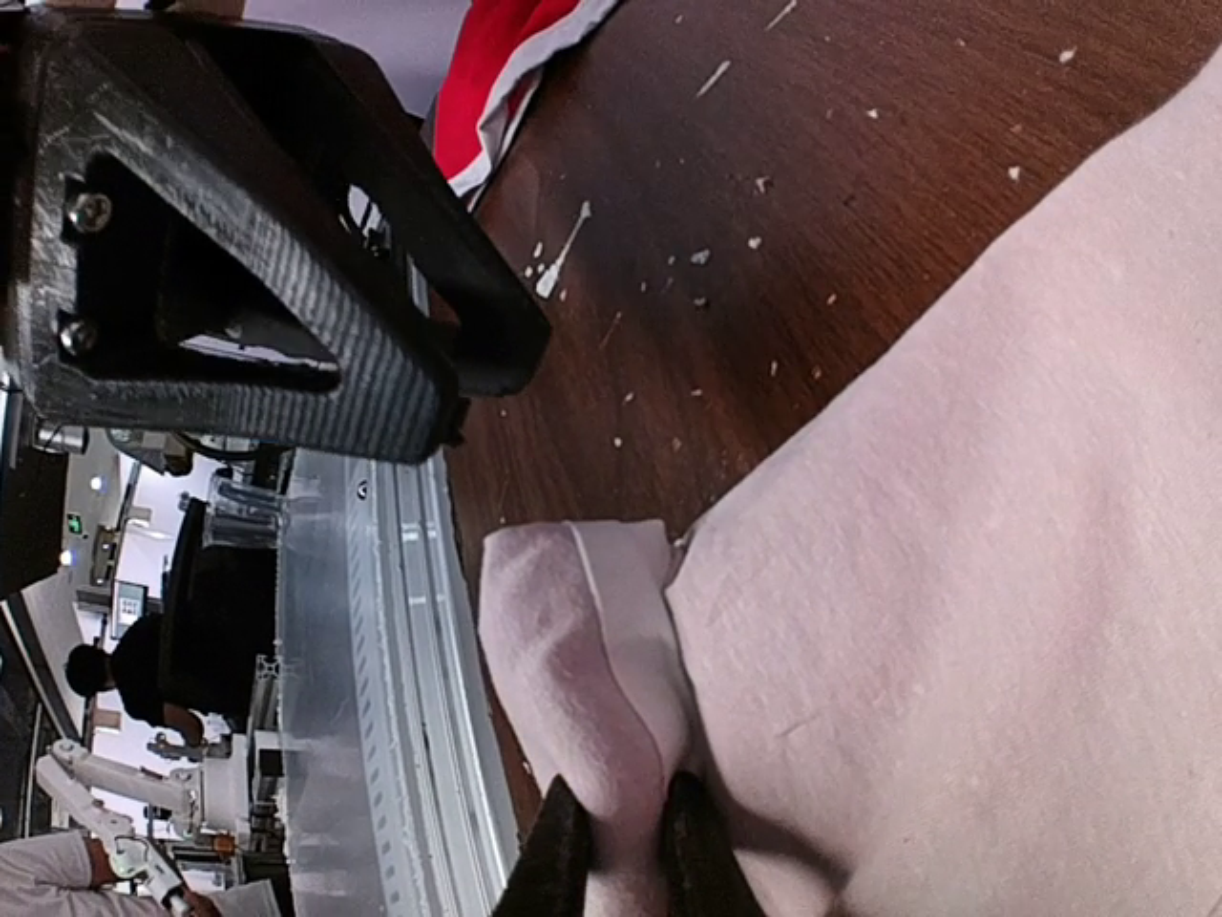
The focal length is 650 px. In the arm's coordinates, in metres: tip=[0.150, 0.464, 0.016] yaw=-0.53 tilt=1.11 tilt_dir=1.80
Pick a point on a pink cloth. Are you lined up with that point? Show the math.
Pink cloth: at (948, 616)
Spot straight below the gripper: (695, 789)
Offset right in the picture ≈ 0.054 m
Offset up in the picture ≈ 0.026 m
Picture right, in the arm's axes = (cos(yaw), sin(yaw)) = (cos(-0.53), sin(-0.53)) = (0.863, -0.506)
Picture up, in the arm's axes = (-sin(yaw), cos(yaw)) = (0.506, 0.863)
Move = offset right × picture right + offset up × picture up = 0.054 × (0.863, -0.506) + 0.026 × (0.506, 0.863) = (0.060, -0.005) m
New position = tip + move = (0.150, 0.464) + (0.060, -0.005) = (0.210, 0.459) m
Length of the move = √(0.060² + (-0.005)²) = 0.060 m
Lined up (within 0.02 m)? 0.060 ≥ 0.02, so no
